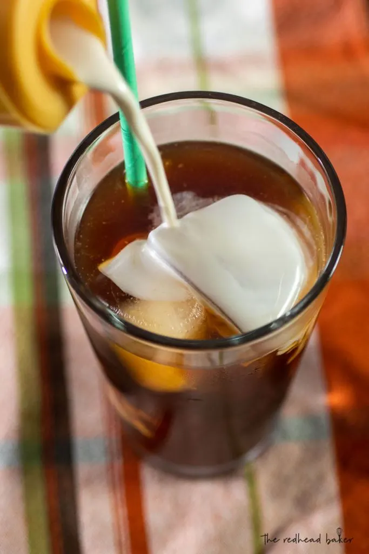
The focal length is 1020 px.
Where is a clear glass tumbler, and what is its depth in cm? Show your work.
Position in the image: (199, 374)
Edges: (193, 474), (207, 92)
Span in pixels = √((207 − 193)² + (474 − 92)²) = 382 px
Physical span ≈ 12.9 cm
Depth = focal length × physical span ÷ span in pixels = 1020 × 12.9 ÷ 382 = 34.4 cm
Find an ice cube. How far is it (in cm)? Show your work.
Position in the image: (168, 318)
Edges: (121, 310), (206, 323)
Span in pixels = √((206 − 121)² + (323 − 310)²) = 86 px
Physical span ≈ 2.7 cm
Depth = focal length × physical span ÷ span in pixels = 1020 × 2.7 ÷ 86 = 32.0 cm
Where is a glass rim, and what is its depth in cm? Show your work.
Position in the image: (198, 343)
Edges: (53, 238), (346, 218)
Span in pixels = √((346 − 53)² + (238 − 218)²) = 294 px
Physical span ≈ 9.0 cm
Depth = focal length × physical span ÷ span in pixels = 1020 × 9.0 ÷ 294 = 31.2 cm
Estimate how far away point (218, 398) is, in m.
0.336
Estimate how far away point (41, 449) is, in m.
0.387
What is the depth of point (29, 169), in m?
0.454
